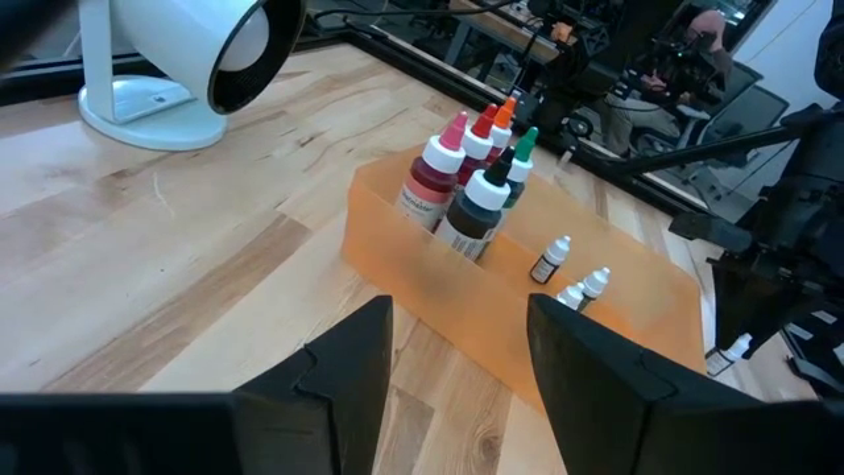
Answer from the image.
(1) How far do the fingertips need to slide left or right to match up with the cap near [596, 281]?
1: left: 13.3 cm
2: right: 13.3 cm
Solution: 2: right: 13.3 cm
(2) How far should I advance the hand so its fingertips are level with the bottle near [431, 178]?
1: 20.8 cm
2: 45.0 cm
Solution: 1: 20.8 cm
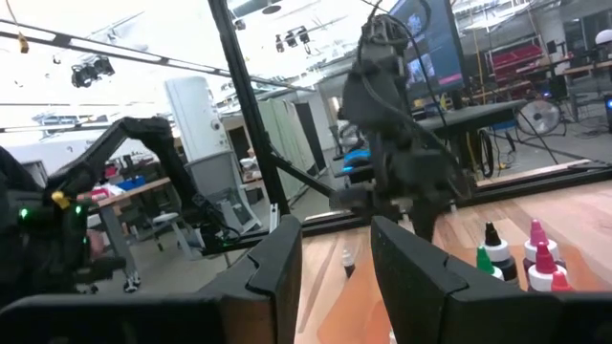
(3) How far do the fingertips need to slide left or right to match up with the cap near [545, 262]?
1: left: 19.4 cm
2: right: 19.4 cm
Solution: 2: right: 19.4 cm
(4) How far should I advance the hand so its fingertips are level with the cap near [545, 262]?
1: 22.8 cm
2: 12.5 cm
3: 6.8 cm
4: 3.7 cm
Solution: 2: 12.5 cm
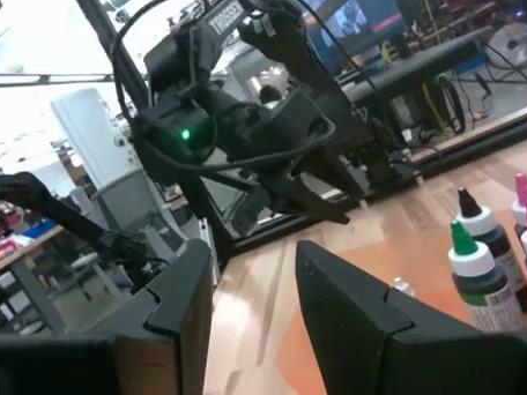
(5) How far do the fingertips need to slide left or right to match up with the white cap near [473, 266]?
1: right: 17.3 cm
2: left: 17.3 cm
Solution: 1: right: 17.3 cm
(6) How far should I advance the hand so its fingertips are level with the white cap near [473, 266]?
1: 13.6 cm
2: 7.0 cm
3: 26.7 cm
Solution: 1: 13.6 cm
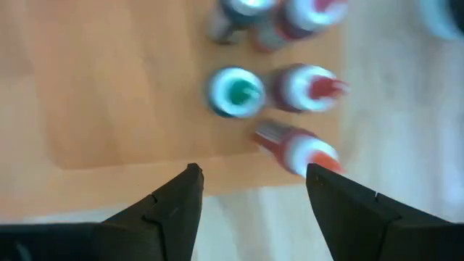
(7) How far do the fingertips need to slide left or right to match up with the white cap near [308, 18]?
1: left: 3.5 cm
2: right: 3.5 cm
Solution: 2: right: 3.5 cm
(8) How far should I advance the hand so its fingertips are level with the white cap near [308, 18]?
1: 2.5 cm
2: 8.9 cm
3: 5.9 cm
4: 3.9 cm
Solution: 3: 5.9 cm
